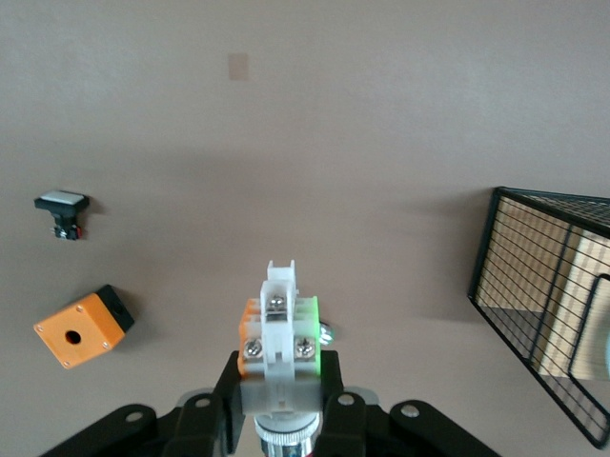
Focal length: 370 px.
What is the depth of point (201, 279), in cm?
51.1
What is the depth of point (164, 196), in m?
0.477
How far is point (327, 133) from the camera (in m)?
0.448
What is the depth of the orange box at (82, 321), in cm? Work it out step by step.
Real size ~ 7.5 cm
Edge pixels: (72, 304), (101, 354)
Size in the image = sqrt((101 - 72)**2 + (354 - 304)**2) = 58 px
Depth = focal length * real size / size in the image = 370 * 7.5 / 58 = 47.8 cm
